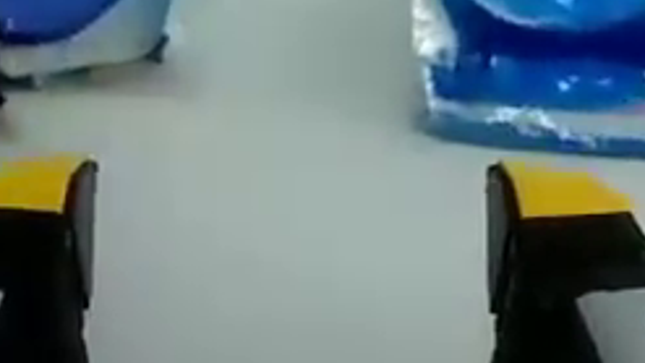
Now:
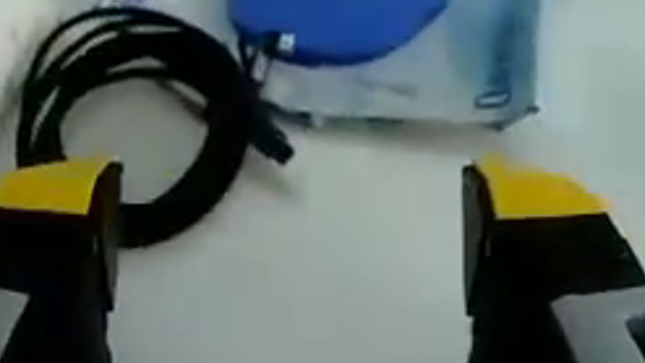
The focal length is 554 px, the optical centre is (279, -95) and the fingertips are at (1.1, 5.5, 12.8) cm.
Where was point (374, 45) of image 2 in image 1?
[77, 20]
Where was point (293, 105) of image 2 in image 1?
[18, 72]
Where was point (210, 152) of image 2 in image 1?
out of view
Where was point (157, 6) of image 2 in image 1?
out of view
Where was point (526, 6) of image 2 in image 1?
out of view
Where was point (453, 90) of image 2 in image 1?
[126, 39]
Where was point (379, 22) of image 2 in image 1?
[80, 1]
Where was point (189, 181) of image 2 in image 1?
out of view
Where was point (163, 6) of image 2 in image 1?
out of view
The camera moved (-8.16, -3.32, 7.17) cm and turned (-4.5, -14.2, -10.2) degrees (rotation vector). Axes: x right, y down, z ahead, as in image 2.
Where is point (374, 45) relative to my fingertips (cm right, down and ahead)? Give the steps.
Match in image 1: (77, 20)
Lens distortion: too large to triangulate
Depth by eye ≈ 21.6 cm
Right of the camera ≈ 3.8 cm
Down from the camera ≈ 5.7 cm
From the fingertips = (right, down, depth) − fingertips = (3.8, 5.7, 21.6) − (1.1, 5.5, 12.8) = (2.7, 0.2, 8.8) cm
Between the fingers? no
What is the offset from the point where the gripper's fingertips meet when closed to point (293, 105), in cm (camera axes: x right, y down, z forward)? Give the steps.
Match in image 1: (18, 72)
Lens distortion: too large to triangulate
Depth by eye ≈ 20.3 cm
Right of the camera ≈ 0.5 cm
Down from the camera ≈ 7.7 cm
From the fingertips = (right, down, depth) − fingertips = (0.5, 7.7, 20.3) − (1.1, 5.5, 12.8) = (-0.6, 2.2, 7.5) cm
Between the fingers? no
